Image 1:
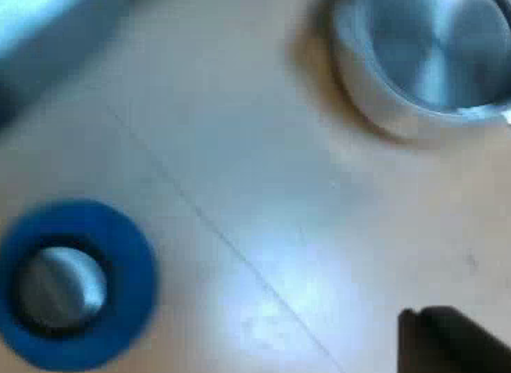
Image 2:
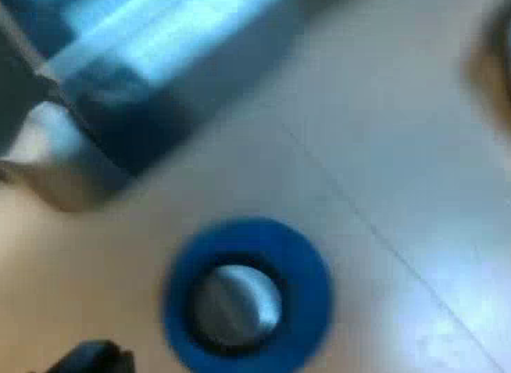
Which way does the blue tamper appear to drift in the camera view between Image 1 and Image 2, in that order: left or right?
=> right
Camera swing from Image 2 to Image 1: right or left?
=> right
